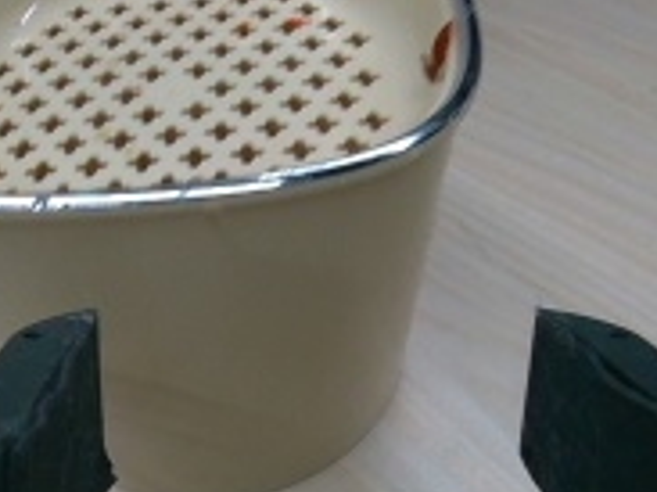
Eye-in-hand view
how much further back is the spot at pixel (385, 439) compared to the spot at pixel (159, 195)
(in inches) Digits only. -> 4.3
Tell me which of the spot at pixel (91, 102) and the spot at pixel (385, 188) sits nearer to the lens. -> spot at pixel (385, 188)
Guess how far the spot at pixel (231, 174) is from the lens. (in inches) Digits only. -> 7.2
